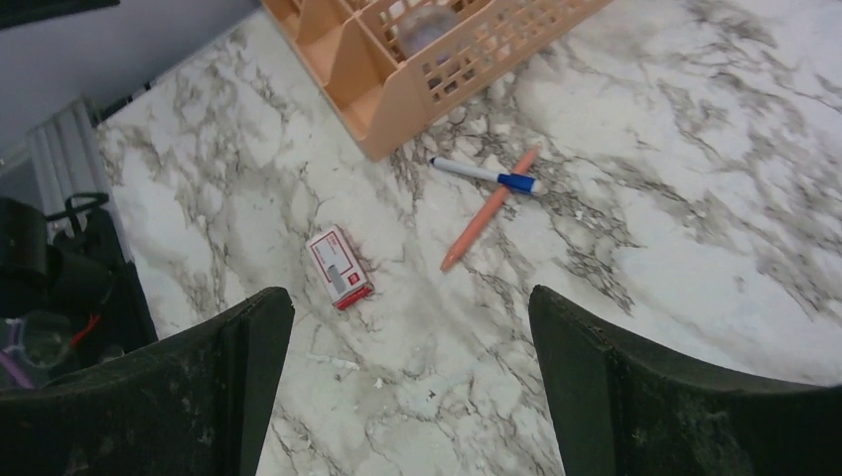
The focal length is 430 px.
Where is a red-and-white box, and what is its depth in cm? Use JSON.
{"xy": [346, 282], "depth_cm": 38.2}
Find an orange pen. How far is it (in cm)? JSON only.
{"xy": [492, 205], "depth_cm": 38.1}
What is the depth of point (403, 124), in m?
0.412
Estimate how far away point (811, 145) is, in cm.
34.4
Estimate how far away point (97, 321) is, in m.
0.443
